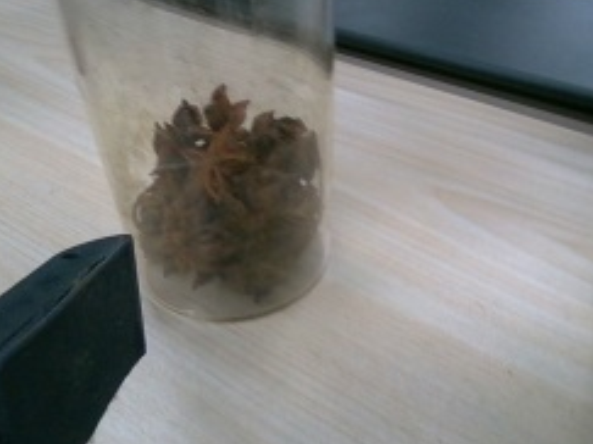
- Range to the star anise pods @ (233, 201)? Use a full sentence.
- In this image, the depth of the star anise pods @ (233, 201) is roughly 14 centimetres.
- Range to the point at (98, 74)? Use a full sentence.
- In this image, the depth of the point at (98, 74) is roughly 12 centimetres.
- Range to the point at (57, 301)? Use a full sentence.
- In this image, the depth of the point at (57, 301) is roughly 7 centimetres.
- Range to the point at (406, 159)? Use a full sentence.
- In this image, the depth of the point at (406, 159) is roughly 23 centimetres.
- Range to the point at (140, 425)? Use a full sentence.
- In this image, the depth of the point at (140, 425) is roughly 14 centimetres.
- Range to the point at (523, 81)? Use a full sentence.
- In this image, the depth of the point at (523, 81) is roughly 25 centimetres.
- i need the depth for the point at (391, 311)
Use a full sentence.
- From the viewpoint of this photo, the point at (391, 311) is 16 centimetres away.
